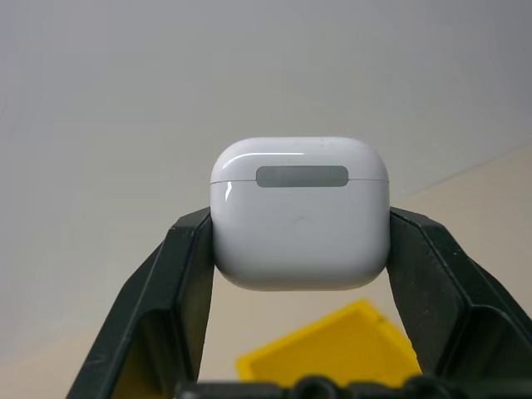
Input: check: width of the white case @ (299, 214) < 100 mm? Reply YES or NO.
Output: YES
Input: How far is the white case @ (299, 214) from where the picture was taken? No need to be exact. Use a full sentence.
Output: The z-distance from the camera to the white case @ (299, 214) is 9 cm.
